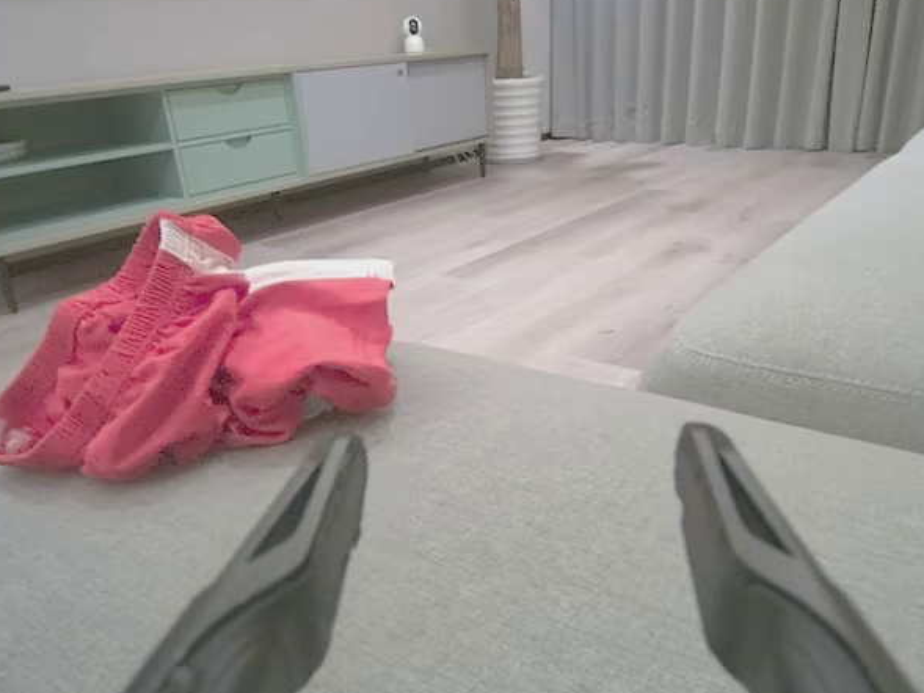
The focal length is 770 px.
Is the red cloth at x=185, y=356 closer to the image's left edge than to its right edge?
Yes
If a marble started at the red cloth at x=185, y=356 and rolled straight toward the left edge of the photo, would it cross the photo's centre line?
No
